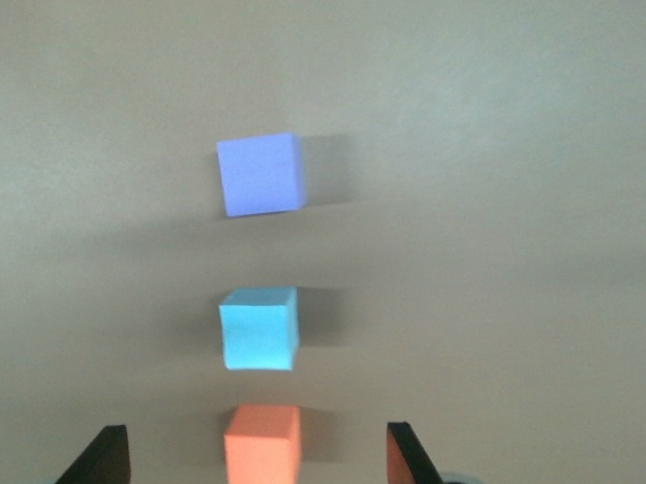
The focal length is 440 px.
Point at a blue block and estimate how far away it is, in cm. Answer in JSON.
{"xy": [263, 170], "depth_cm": 34.3}
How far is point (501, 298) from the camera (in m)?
0.398
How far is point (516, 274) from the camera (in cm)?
39.1
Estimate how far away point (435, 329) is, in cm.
41.5
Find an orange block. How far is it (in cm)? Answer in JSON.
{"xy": [263, 440], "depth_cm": 41.0}
